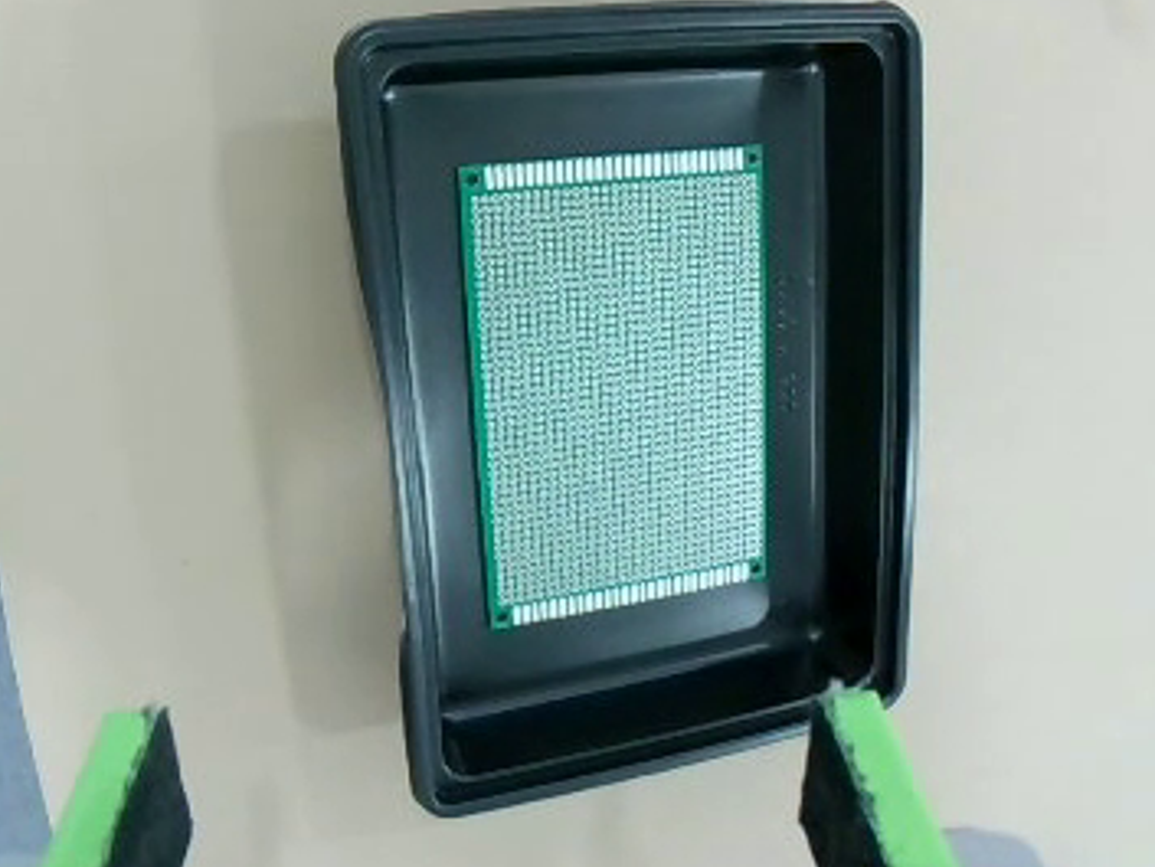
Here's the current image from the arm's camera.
true distance the tray at pixel column 865, row 348 to the perforated BCB at pixel column 623, row 387 = 63 mm.
true length of the perforated BCB = 119 mm.
